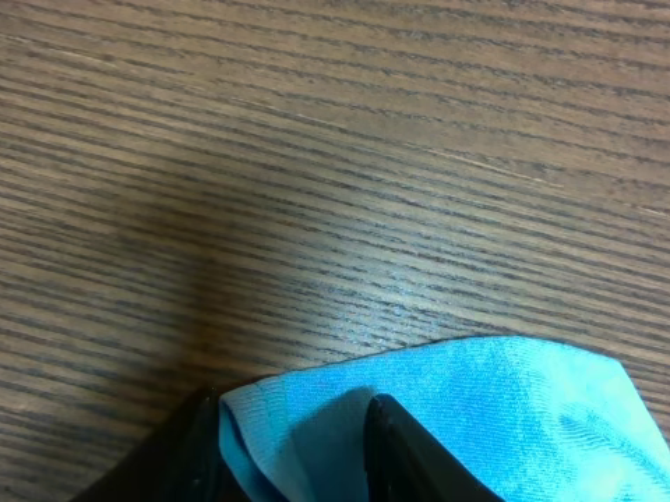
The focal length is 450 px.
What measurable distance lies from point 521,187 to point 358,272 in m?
0.046

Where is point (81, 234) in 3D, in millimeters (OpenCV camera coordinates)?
(-58, -4, 99)

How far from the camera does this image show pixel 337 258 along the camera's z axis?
4.17 inches

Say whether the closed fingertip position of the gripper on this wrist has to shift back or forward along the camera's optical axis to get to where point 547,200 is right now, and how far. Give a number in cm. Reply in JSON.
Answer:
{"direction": "forward", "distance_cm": 2.0}

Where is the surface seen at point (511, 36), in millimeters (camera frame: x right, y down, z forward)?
(45, -55, 121)

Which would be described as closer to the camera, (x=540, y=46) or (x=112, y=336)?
(x=112, y=336)

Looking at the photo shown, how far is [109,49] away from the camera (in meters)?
0.106

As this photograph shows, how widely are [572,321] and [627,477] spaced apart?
0.035 m

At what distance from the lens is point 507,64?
0.391 ft

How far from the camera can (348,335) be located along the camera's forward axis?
104mm

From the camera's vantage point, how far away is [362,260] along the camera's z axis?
0.107 metres

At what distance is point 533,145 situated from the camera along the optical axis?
0.383ft

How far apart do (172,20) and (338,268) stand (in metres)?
0.074

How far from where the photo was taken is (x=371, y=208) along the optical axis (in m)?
0.109

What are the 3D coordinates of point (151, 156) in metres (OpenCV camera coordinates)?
(-0.043, -0.022, 0.103)

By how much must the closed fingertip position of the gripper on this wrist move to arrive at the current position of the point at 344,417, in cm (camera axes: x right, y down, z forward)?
(1.1, 0.2, 0.3)

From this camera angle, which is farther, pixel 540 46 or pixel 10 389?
pixel 540 46

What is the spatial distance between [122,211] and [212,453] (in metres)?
0.057

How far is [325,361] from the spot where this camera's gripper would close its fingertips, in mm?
13

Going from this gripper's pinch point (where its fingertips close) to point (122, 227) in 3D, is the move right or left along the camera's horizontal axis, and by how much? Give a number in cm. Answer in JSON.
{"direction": "left", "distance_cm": 4.0}

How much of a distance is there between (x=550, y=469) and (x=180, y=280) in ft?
0.299

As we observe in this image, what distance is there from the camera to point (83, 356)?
0.312 feet

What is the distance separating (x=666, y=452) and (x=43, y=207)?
152 mm

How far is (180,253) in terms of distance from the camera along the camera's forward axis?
3.98 inches
